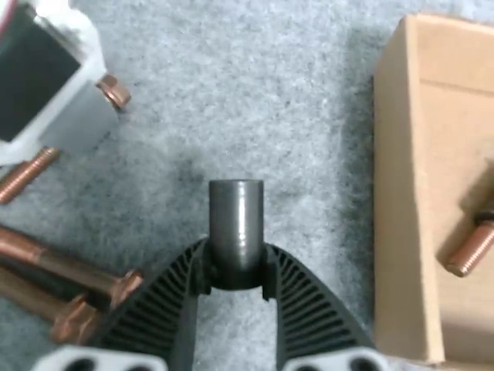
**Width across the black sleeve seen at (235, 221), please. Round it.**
about 2cm

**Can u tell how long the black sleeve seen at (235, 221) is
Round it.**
about 4cm

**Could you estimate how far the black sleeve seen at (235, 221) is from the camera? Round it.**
about 11cm

